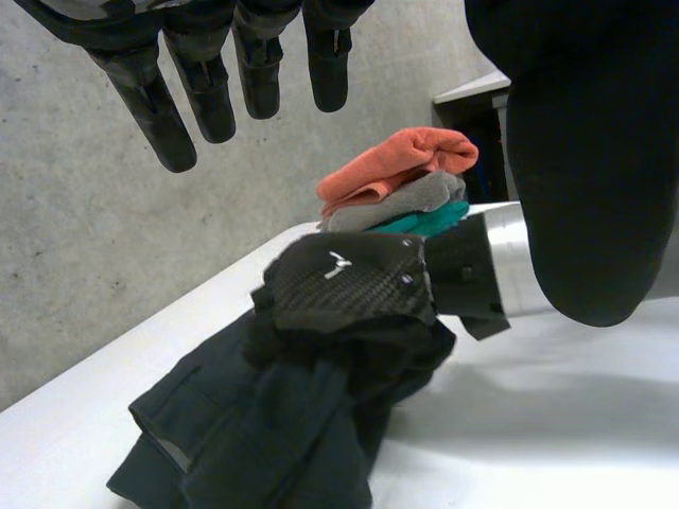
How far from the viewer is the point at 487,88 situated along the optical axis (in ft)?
5.304

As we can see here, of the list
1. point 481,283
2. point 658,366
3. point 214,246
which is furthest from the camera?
point 214,246

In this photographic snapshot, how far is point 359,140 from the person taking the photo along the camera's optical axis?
4.096ft

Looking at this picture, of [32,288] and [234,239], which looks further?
[234,239]

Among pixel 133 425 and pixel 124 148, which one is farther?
pixel 124 148

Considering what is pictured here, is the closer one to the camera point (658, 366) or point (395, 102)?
point (658, 366)

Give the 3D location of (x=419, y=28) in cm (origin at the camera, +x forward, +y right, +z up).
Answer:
(159.7, 30.5, 88.9)

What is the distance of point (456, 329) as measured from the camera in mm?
418

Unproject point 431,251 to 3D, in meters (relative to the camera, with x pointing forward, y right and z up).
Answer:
(0.244, 0.053, 0.004)

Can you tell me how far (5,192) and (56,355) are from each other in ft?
0.774

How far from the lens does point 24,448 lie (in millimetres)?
440

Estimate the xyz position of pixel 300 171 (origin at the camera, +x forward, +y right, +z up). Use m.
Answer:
(1.031, -0.098, 0.215)

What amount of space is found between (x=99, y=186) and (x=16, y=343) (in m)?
0.251

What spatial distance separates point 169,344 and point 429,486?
0.429 metres

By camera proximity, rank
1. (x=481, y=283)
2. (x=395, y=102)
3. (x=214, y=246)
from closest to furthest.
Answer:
(x=481, y=283) < (x=214, y=246) < (x=395, y=102)

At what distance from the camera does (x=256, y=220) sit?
0.911 meters

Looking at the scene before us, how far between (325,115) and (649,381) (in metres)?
0.981

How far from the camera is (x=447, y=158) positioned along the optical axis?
64.1 centimetres

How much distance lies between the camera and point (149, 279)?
71.0 cm

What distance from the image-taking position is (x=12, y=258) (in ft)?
1.818

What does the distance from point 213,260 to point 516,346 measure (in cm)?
61.0

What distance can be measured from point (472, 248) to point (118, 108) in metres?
0.663

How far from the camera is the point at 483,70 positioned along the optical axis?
84.67 inches
